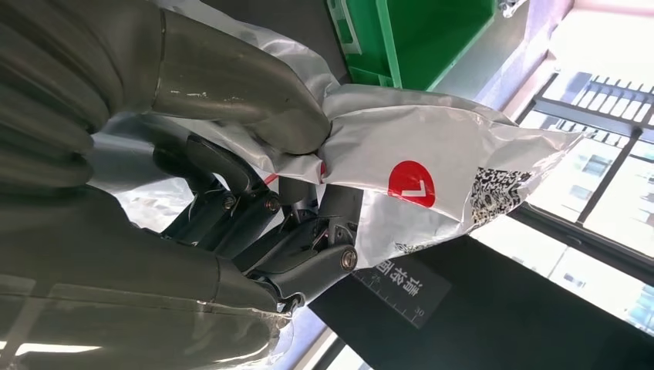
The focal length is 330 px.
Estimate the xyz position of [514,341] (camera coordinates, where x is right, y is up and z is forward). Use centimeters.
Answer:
(15.4, -12.5, 26.9)

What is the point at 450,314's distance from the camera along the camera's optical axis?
29.3 centimetres

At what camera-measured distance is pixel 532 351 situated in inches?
10.33

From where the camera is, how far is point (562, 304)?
278 mm

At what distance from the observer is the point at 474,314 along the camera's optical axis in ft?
0.946

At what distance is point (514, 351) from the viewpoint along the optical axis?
265mm

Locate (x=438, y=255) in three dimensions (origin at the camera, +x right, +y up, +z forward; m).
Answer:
(0.111, -0.065, 0.327)

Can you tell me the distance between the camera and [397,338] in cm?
29.2

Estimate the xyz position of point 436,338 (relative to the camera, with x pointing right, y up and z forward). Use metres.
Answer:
(0.095, -0.129, 0.284)

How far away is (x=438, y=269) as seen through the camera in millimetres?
319

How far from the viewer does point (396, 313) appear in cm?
30.5

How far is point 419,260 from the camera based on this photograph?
32.9 centimetres
